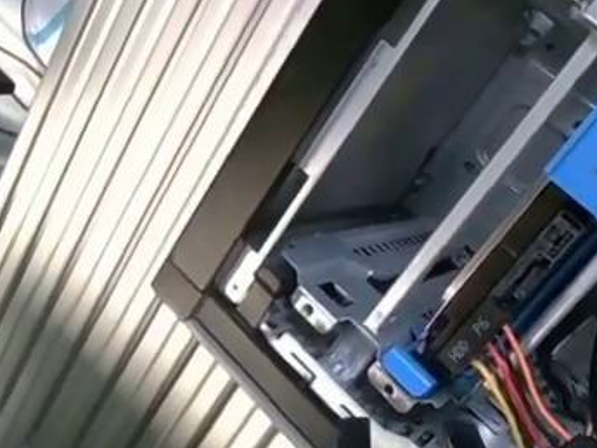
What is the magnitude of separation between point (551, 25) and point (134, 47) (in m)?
0.279

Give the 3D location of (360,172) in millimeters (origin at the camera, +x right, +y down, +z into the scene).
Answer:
(26, -21, 283)

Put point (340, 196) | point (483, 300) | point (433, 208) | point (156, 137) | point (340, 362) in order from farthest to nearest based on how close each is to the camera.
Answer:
point (156, 137), point (433, 208), point (340, 196), point (340, 362), point (483, 300)

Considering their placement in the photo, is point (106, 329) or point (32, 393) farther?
point (32, 393)

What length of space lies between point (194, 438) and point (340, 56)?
0.351m

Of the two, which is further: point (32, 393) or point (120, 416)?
point (32, 393)

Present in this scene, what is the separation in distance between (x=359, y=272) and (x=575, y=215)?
9.1 centimetres

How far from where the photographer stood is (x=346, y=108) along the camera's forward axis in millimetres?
202

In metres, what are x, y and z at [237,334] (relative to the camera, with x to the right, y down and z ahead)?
(-0.019, 0.036, 0.223)

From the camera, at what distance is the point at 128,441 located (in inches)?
19.88

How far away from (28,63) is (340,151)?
556 millimetres

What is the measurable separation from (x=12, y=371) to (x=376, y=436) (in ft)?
1.480

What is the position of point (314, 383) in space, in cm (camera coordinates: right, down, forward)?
(0.5, 5.0, 21.4)

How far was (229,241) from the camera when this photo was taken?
221 millimetres

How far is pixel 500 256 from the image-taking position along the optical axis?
0.193m

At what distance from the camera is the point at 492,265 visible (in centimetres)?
19.5

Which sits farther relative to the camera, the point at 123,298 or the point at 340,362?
the point at 123,298

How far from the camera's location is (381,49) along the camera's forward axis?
19.4 cm

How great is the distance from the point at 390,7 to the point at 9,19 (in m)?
0.602

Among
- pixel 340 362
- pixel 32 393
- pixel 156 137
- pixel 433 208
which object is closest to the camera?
pixel 340 362

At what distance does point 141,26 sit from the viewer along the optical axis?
476 mm

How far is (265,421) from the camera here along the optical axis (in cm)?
43.8

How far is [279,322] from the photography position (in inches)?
8.84
